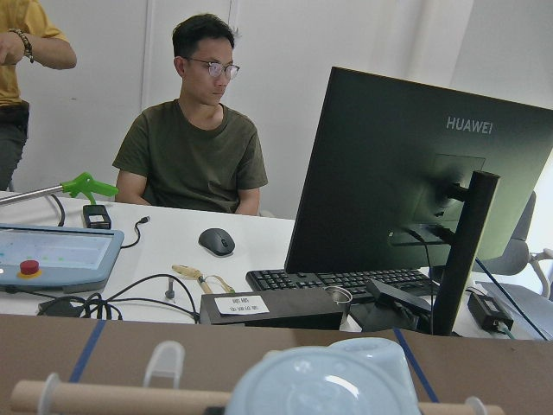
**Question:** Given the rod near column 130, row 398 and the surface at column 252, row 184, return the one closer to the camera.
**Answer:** the rod near column 130, row 398

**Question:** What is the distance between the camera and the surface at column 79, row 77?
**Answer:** 2.14 meters

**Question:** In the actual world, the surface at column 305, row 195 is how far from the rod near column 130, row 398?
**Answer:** 0.43 meters

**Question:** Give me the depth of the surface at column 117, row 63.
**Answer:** 2.14 meters

